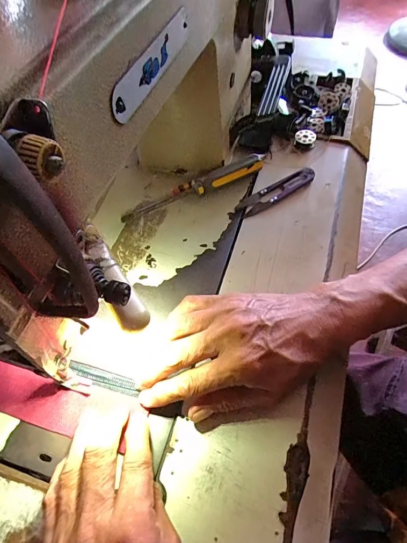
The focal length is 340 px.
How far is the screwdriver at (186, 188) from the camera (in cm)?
38.3
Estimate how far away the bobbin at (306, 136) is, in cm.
41.4
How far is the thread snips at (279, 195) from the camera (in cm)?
37.9
